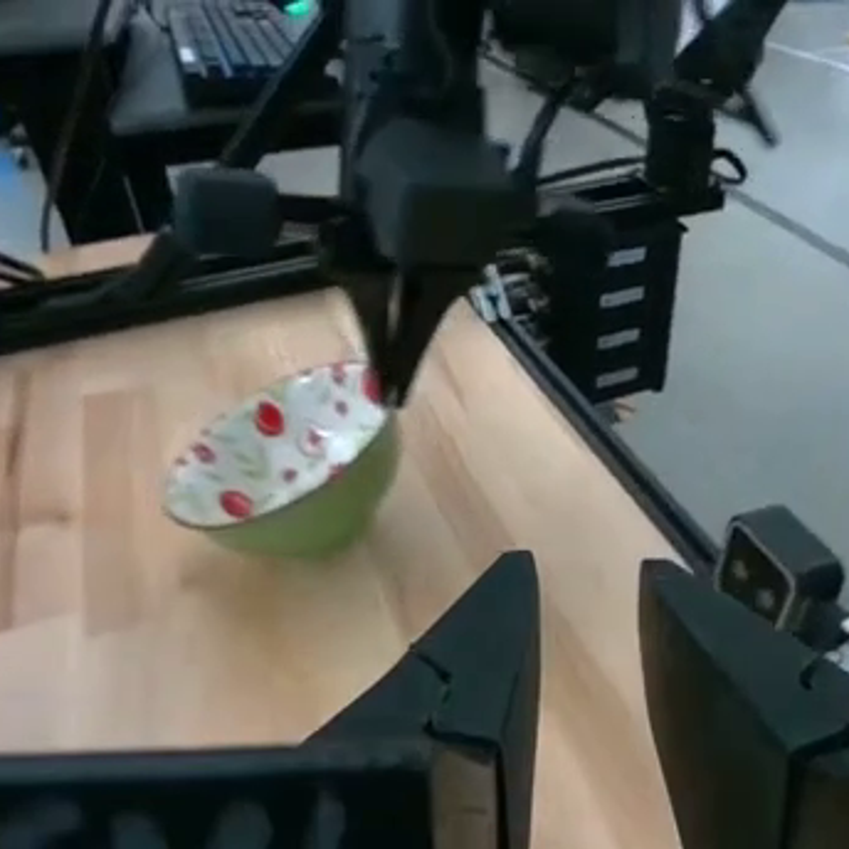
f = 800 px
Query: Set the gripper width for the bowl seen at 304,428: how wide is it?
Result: Approximately 10.5cm
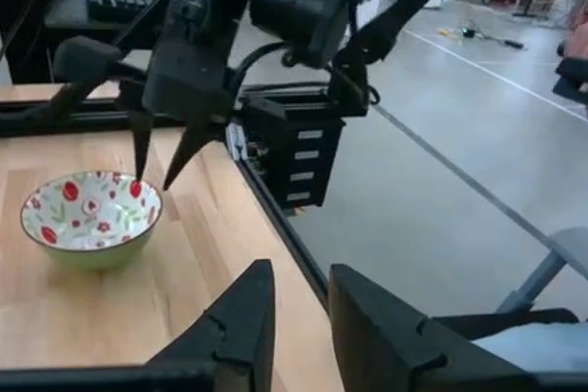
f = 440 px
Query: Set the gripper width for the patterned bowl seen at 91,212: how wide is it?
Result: Approximately 11.3cm
